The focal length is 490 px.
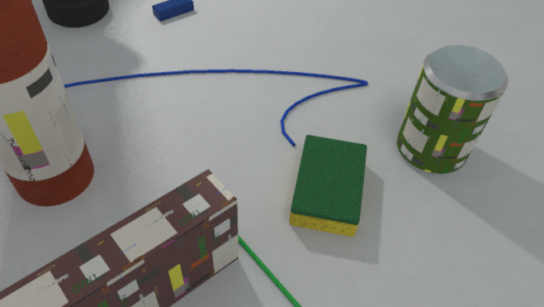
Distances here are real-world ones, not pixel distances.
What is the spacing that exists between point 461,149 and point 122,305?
13.22 inches

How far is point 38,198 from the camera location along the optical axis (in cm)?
45.1

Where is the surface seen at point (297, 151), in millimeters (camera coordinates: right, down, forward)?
(27, -2, 521)

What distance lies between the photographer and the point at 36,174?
16.73 inches

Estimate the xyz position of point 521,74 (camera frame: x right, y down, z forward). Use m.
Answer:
(0.307, -0.097, 0.618)

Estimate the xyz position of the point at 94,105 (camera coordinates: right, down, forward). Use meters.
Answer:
(-0.201, -0.054, 0.552)

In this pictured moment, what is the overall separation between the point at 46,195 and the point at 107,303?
16.4cm

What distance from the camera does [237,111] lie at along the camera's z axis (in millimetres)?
556

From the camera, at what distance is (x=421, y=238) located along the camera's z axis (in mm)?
456

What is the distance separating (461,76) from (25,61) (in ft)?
1.166

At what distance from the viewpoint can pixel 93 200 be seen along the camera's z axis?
46.8 cm

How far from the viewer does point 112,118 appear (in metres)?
0.540

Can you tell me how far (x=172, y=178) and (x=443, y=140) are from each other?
0.867 ft

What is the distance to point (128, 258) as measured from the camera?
328 mm

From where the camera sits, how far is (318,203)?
0.445m

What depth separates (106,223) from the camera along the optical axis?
0.451 meters
